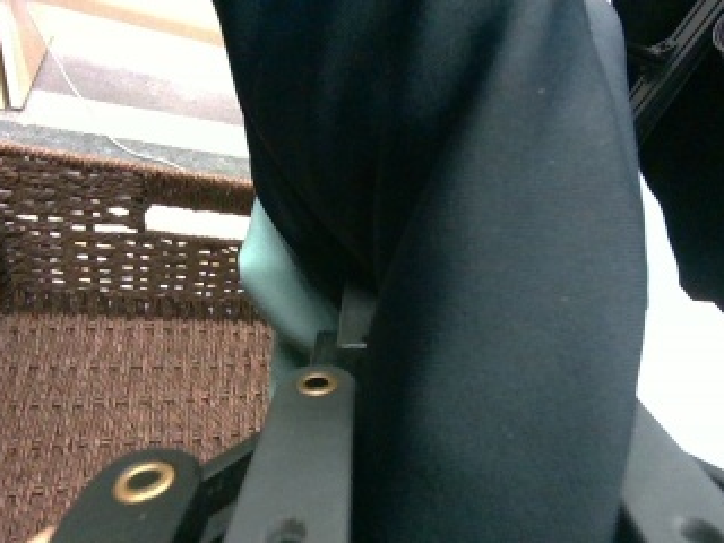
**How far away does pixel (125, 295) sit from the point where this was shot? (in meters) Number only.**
0.356

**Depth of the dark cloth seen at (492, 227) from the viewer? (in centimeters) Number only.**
6.0

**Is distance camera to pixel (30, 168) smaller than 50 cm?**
Yes.

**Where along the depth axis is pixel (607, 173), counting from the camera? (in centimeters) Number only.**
6.0

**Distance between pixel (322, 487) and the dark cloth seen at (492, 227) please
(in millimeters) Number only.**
38

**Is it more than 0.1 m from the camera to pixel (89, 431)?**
Yes.

